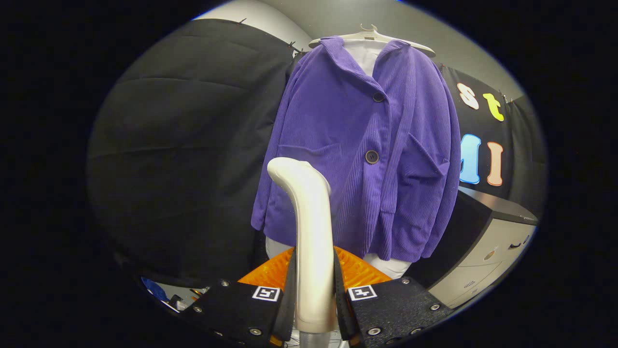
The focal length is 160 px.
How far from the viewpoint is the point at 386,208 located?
0.693ft

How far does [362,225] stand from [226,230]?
0.832 meters

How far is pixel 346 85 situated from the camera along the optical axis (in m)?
0.245

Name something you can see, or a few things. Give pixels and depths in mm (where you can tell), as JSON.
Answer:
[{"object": "garment steamer", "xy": [309, 232], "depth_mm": 123}, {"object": "white hanger", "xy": [372, 36]}, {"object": "grey cabinet", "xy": [493, 251]}, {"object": "purple corduroy jacket", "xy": [357, 159], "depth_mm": 238}]

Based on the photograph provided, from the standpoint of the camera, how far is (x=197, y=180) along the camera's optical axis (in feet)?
1.975

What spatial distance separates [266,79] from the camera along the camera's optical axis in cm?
74.3

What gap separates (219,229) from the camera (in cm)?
72.8

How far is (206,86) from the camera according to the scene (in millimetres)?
473

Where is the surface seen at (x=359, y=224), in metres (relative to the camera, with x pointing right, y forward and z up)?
(0.067, 0.216, -0.074)

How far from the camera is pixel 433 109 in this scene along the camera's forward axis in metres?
0.195

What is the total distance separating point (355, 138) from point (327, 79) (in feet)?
0.526

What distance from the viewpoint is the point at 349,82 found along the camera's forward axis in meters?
0.236

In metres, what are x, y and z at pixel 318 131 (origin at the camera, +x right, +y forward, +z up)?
(0.009, 0.285, 0.104)

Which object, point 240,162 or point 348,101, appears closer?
point 348,101

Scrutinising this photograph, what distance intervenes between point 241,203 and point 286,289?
838 millimetres

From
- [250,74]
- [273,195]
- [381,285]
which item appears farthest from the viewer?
[250,74]

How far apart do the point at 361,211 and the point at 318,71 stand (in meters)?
0.329

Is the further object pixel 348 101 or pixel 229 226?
pixel 229 226
